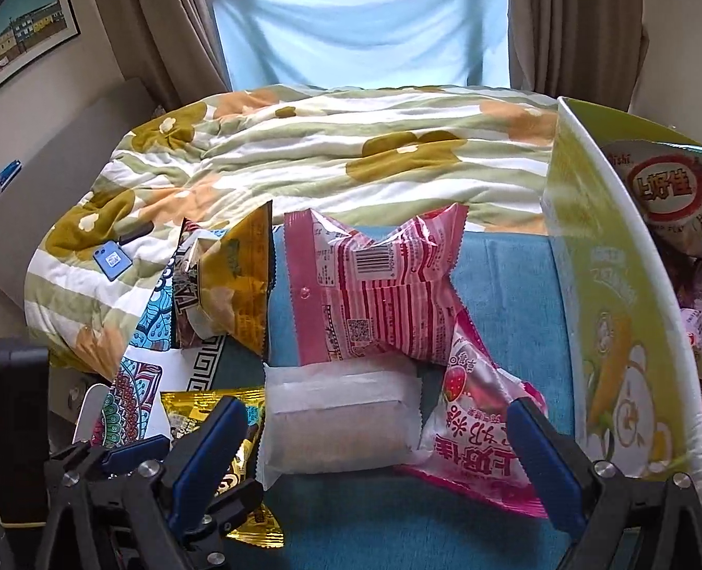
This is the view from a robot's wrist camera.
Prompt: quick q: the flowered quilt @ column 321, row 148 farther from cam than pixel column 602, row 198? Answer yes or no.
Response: yes

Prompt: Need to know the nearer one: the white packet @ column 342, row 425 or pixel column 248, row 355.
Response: the white packet @ column 342, row 425

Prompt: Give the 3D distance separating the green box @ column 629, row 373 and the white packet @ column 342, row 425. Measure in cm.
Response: 14 centimeters

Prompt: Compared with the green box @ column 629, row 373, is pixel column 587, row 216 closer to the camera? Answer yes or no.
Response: no

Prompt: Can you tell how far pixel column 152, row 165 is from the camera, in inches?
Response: 31 inches

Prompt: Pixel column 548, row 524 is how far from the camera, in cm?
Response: 12 centimeters

